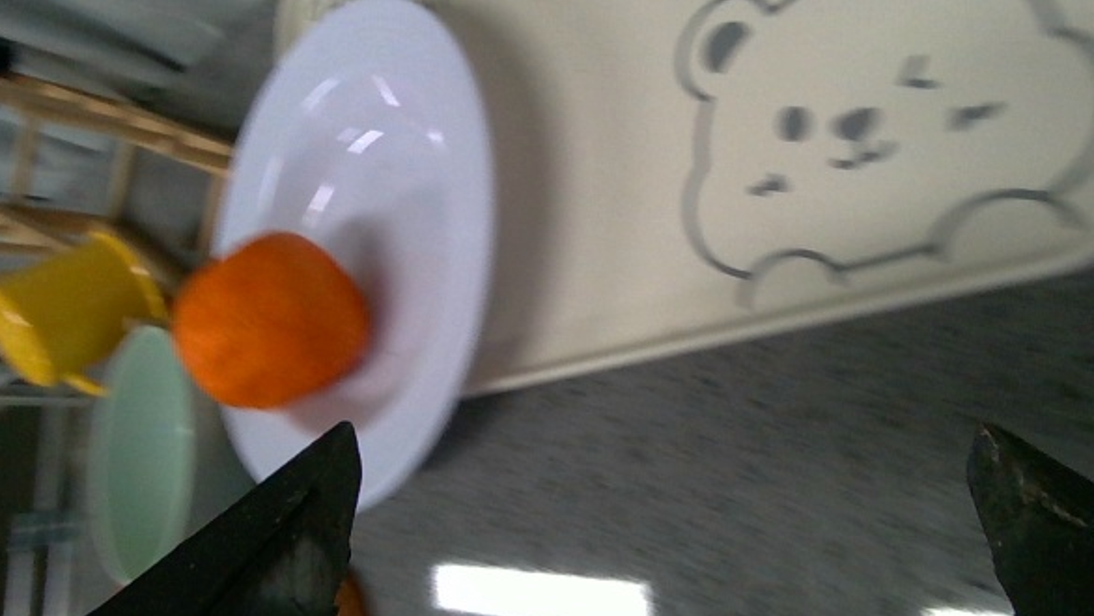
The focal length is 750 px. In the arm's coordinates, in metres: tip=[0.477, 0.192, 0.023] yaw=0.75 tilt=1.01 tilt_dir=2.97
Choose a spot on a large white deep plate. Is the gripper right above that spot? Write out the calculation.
Large white deep plate: pixel (364, 146)
Where the gripper would land: (930, 444)
Error right in the image ≈ -0.250 m
Error up in the image ≈ 0.138 m
Image right, in the arm's axes = (cos(yaw), sin(yaw)) = (cos(0.75), sin(0.75)) = (0.732, 0.682)
Image up, in the arm's axes = (-sin(yaw), cos(yaw)) = (-0.682, 0.732)
Move = error right * image right + error up * image up = -0.250 * (0.732, 0.682) + 0.138 * (-0.682, 0.732) = (-0.277, -0.069) m
New position = tip + move = (0.477, 0.192) + (-0.277, -0.069) = (0.200, 0.123) m
Length of the move = sqrt((-0.277)^2 + (-0.069)^2) = 0.285 m
Lined up (within 0.02 m)? 0.285 >= 0.02, so no
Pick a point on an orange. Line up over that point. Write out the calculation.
Orange: pixel (269, 322)
Where the gripper would land: (930, 444)
Error right in the image ≈ -0.222 m
Error up in the image ≈ 0.042 m
Image right, in the arm's axes = (cos(yaw), sin(yaw)) = (cos(0.75), sin(0.75)) = (0.732, 0.682)
Image up, in the arm's axes = (-sin(yaw), cos(yaw)) = (-0.682, 0.732)
Move = error right * image right + error up * image up = -0.222 * (0.732, 0.682) + 0.042 * (-0.682, 0.732) = (-0.191, -0.121) m
New position = tip + move = (0.477, 0.192) + (-0.191, -0.121) = (0.286, 0.071) m
Length of the move = sqrt((-0.191)^2 + (-0.121)^2) = 0.226 m
Lined up before moving (within 0.02 m)? 0.226 >= 0.02, so no
